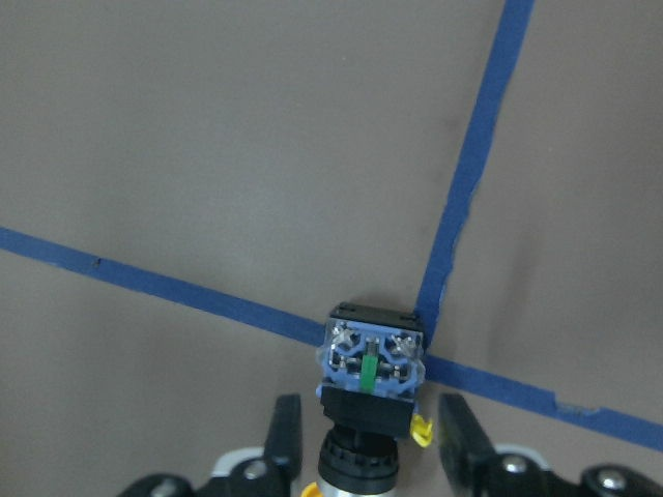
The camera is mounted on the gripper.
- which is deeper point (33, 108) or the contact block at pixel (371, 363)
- Point (33, 108).
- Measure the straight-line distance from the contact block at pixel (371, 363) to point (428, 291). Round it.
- 4 cm.
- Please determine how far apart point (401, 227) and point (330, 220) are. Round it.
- 3 cm.
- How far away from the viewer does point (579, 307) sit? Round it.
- 18 cm.
